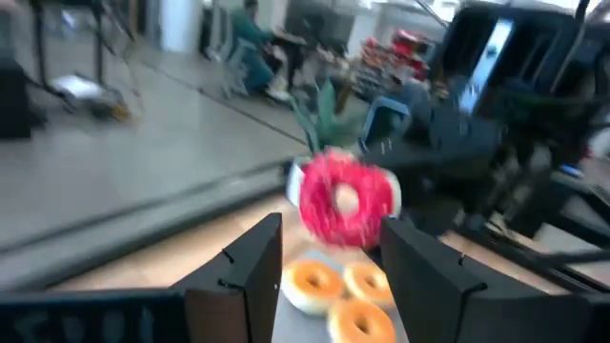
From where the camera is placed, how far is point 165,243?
40.9 cm

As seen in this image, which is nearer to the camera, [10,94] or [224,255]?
[224,255]

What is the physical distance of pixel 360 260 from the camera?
0.441 metres

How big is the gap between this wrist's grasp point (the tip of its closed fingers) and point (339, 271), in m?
0.328

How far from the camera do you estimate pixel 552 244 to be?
563 mm

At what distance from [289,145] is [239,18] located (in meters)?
1.876

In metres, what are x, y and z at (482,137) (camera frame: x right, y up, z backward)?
(0.090, 0.019, -0.157)

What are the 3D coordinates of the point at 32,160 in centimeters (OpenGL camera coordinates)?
(-173.7, 8.6, -192.8)

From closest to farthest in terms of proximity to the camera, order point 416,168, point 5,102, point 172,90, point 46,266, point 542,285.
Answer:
point 416,168
point 46,266
point 542,285
point 5,102
point 172,90

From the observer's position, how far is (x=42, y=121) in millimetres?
2203

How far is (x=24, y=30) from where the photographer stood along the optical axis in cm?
250.0

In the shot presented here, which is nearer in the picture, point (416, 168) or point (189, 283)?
point (189, 283)

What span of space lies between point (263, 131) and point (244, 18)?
1.615 m

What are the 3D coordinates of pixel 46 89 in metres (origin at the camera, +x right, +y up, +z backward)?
(-2.145, 0.699, -2.503)

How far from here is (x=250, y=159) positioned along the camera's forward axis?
2501 mm

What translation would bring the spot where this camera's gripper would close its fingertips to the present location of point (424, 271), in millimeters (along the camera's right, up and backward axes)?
(19, -5, 34)

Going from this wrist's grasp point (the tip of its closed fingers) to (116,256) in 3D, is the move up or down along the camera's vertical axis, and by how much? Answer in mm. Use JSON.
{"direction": "down", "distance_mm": 82}

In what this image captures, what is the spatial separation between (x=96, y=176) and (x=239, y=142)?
112.3 cm

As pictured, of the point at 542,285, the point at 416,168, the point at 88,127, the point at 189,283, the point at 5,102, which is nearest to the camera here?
the point at 189,283

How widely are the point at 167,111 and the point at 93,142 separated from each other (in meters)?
0.832

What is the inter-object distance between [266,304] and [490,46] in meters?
0.168

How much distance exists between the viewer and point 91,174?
1.924 meters

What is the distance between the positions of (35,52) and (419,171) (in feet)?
11.578

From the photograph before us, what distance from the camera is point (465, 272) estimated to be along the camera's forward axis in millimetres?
67

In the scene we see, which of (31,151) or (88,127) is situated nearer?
(31,151)

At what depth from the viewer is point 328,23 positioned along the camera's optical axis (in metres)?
3.642

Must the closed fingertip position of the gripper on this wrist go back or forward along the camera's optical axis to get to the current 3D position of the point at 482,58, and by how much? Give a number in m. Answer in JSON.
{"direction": "forward", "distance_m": 0.052}
